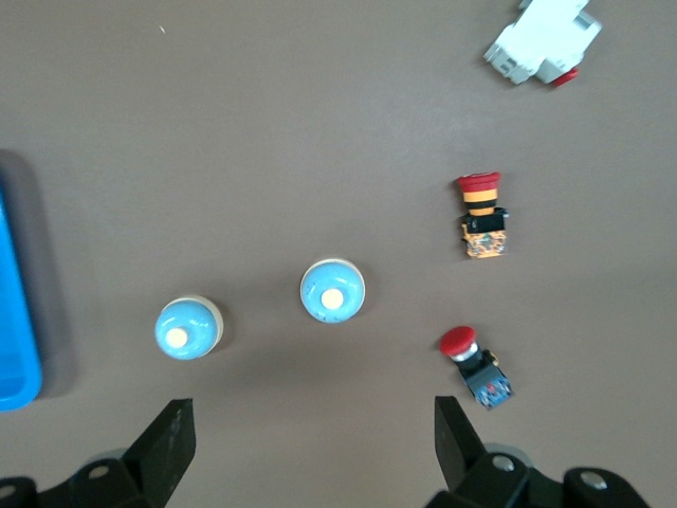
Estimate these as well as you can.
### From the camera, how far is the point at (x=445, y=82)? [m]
0.383 m

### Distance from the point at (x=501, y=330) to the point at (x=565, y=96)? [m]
0.233 m

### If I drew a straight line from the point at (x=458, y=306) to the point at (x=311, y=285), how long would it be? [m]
0.151 m

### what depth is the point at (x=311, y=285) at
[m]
0.386 m

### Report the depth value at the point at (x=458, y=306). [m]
0.413 m

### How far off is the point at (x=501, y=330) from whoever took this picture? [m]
0.415 m

